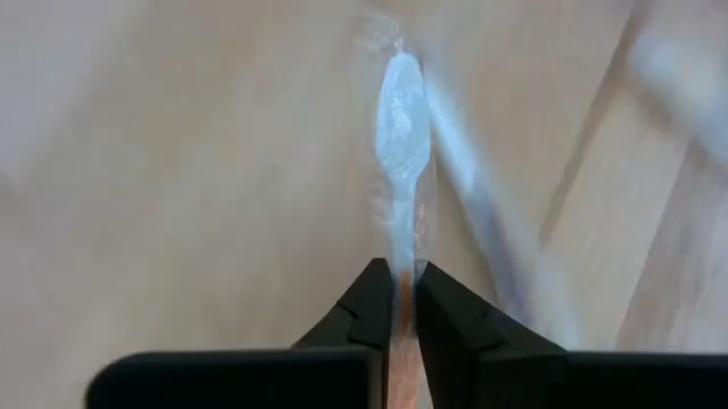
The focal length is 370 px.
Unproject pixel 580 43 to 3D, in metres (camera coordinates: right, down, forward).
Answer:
(0.096, -0.074, 0.164)

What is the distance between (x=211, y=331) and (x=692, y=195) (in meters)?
0.21

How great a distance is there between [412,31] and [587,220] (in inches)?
4.30

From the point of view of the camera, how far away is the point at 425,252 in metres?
0.15

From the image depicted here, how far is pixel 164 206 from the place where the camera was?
0.14 m

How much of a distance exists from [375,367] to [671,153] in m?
0.18

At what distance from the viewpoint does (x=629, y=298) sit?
0.15 metres

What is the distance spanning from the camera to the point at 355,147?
14.8 cm

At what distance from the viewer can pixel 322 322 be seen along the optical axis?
0.07 meters

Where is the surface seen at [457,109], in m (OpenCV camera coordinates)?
(0.038, -0.041, 0.154)

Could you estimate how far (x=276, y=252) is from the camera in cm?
14.0

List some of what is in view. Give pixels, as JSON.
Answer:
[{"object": "wrapped toothbrush", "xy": [400, 125]}]

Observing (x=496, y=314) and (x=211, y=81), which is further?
(x=211, y=81)

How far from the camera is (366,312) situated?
0.07 m

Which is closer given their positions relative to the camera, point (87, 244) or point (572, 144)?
point (87, 244)

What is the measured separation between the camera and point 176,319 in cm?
13.3

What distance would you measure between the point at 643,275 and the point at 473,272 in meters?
0.07

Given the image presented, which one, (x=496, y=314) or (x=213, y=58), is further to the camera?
(x=213, y=58)
